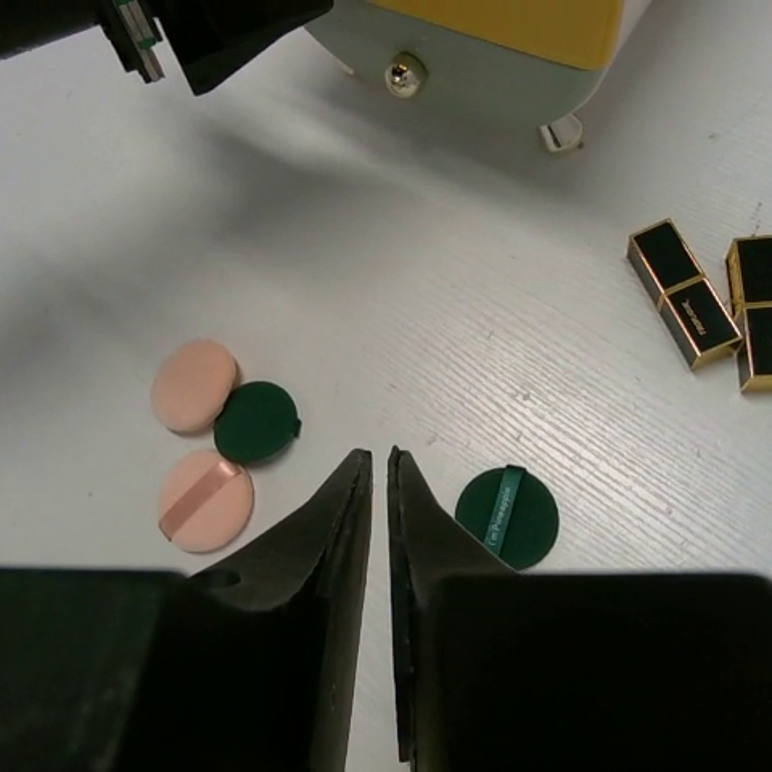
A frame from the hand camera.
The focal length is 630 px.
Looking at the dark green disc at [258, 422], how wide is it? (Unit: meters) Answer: Somewhere near 0.051 meters.
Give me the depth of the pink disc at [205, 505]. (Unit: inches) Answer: Looks like 14.2 inches.
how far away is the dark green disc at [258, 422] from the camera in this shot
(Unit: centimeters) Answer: The dark green disc at [258, 422] sits about 36.8 centimeters away.
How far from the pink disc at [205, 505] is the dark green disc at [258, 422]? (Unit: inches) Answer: 2.2 inches or so.
